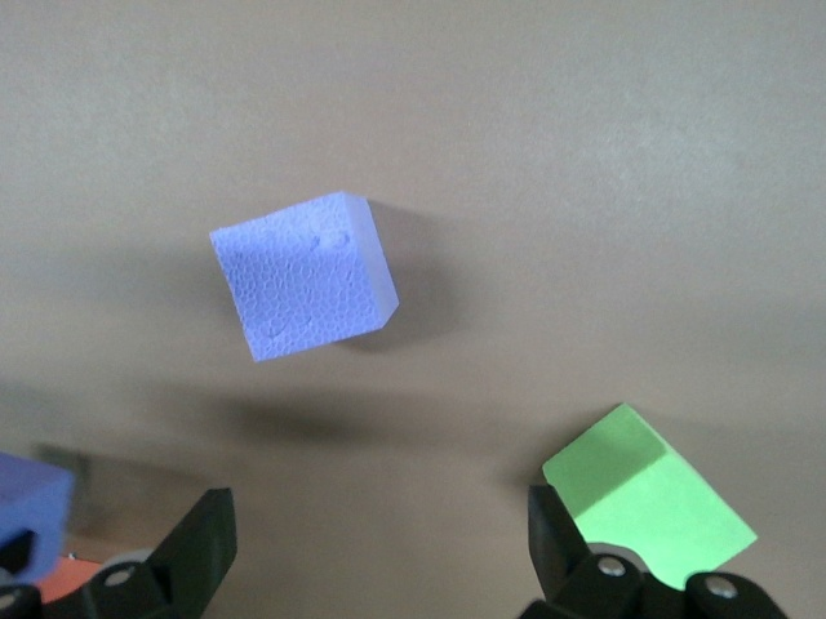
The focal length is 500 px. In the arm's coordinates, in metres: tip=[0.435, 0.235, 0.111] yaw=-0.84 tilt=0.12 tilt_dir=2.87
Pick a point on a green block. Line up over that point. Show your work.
Green block: pixel (645, 504)
Spot straight below the gripper: (416, 381)
Error right in the image ≈ 0.105 m
Error up in the image ≈ -0.035 m
Image right, in the arm's axes = (cos(yaw), sin(yaw)) = (cos(-0.84), sin(-0.84)) = (0.667, -0.745)
Image up, in the arm's axes = (-sin(yaw), cos(yaw)) = (0.745, 0.667)
Move = error right × image right + error up × image up = 0.105 × (0.667, -0.745) + (-0.035) × (0.745, 0.667) = (0.044, -0.102) m
New position = tip + move = (0.435, 0.235) + (0.044, -0.102) = (0.479, 0.133) m
Length of the move = √(0.044² + (-0.102)²) = 0.111 m
Lined up before the move (within 0.02 m)? 0.111 ≥ 0.02, so no
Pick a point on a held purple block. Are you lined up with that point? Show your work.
Held purple block: pixel (29, 504)
Spot straight below the gripper: (416, 381)
Error right in the image ≈ -0.172 m
Error up in the image ≈ -0.038 m
Image right, in the arm's axes = (cos(yaw), sin(yaw)) = (cos(-0.84), sin(-0.84)) = (0.667, -0.745)
Image up, in the arm's axes = (-sin(yaw), cos(yaw)) = (0.745, 0.667)
Move = error right × image right + error up × image up = -0.172 × (0.667, -0.745) + (-0.038) × (0.745, 0.667) = (-0.143, 0.103) m
New position = tip + move = (0.435, 0.235) + (-0.143, 0.103) = (0.292, 0.338) m
Length of the move = √((-0.143)² + 0.103²) = 0.176 m
Lined up (within 0.02 m)? 0.176 ≥ 0.02, so no
